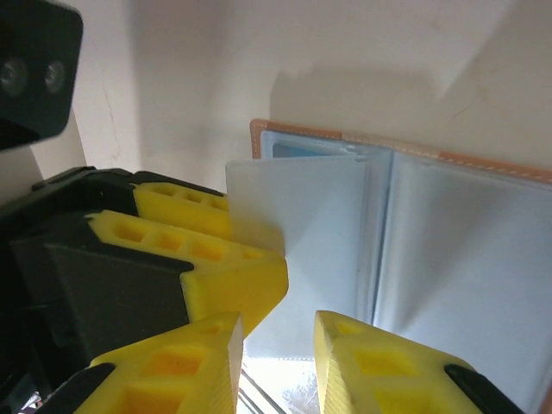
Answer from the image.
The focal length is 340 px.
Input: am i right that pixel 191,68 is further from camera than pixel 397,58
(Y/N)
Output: Y
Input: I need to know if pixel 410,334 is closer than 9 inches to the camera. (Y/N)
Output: Y
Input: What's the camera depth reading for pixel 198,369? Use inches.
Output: approx. 2.5 inches
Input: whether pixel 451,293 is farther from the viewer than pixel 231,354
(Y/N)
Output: Y
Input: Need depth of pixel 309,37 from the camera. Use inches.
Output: approx. 5.8 inches
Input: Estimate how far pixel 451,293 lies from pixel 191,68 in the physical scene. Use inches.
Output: approx. 8.1 inches
